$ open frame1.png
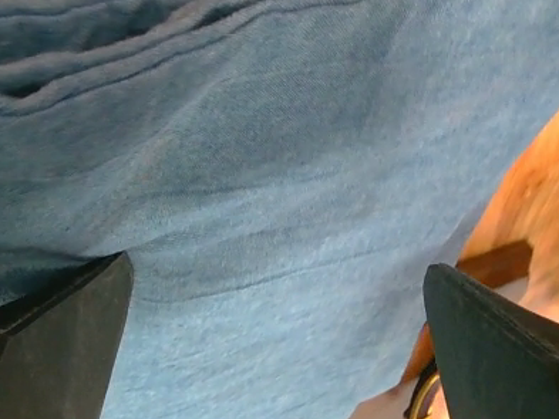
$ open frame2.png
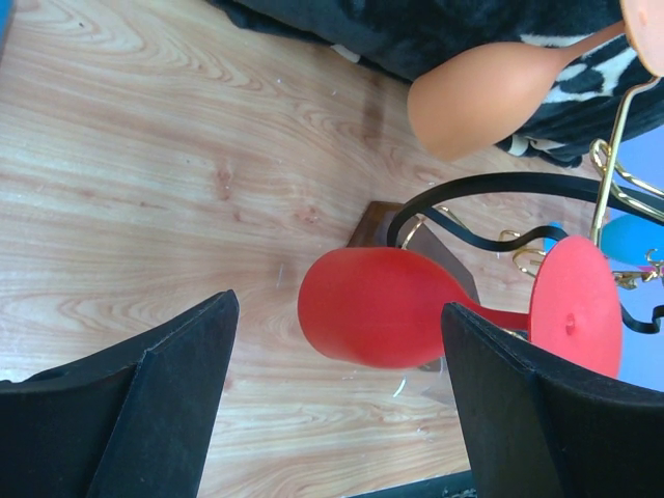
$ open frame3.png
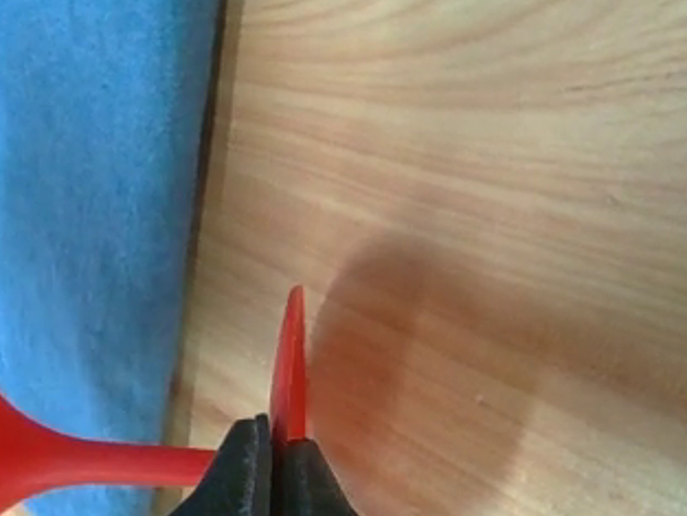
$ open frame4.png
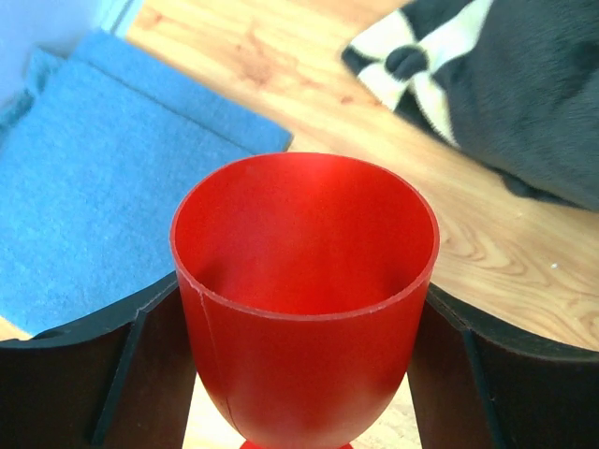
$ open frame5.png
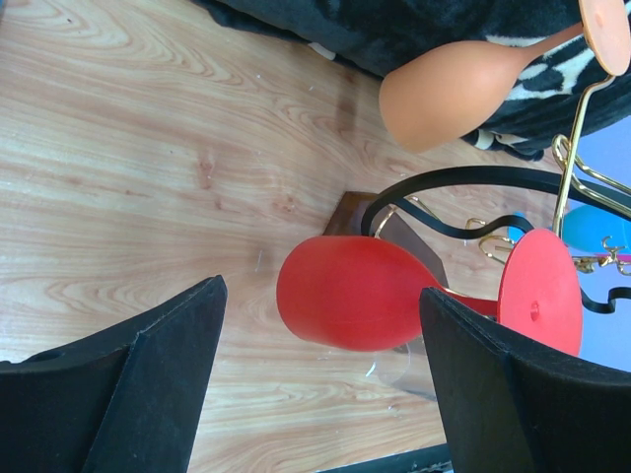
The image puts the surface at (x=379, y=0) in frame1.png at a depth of 4.5in.
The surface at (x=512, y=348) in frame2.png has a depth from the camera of 3.8in.
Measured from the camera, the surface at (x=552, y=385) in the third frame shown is 6.4in away.
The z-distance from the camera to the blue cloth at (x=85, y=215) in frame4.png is 9.9in.
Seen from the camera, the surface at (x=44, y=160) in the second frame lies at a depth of 10.8in.
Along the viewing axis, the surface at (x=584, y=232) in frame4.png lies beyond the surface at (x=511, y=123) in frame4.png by 2.6in.
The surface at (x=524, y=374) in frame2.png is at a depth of 3.2in.
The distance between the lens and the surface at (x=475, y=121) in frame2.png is 12.3in.
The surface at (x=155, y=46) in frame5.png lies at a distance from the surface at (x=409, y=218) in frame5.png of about 13.6in.
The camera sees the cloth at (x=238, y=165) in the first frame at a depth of 5.2in.
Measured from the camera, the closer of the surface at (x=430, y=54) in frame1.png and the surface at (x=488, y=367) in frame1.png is the surface at (x=488, y=367) in frame1.png.
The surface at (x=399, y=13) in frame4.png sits 9.7in from the camera.
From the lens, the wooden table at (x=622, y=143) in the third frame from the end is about 5.7in away.
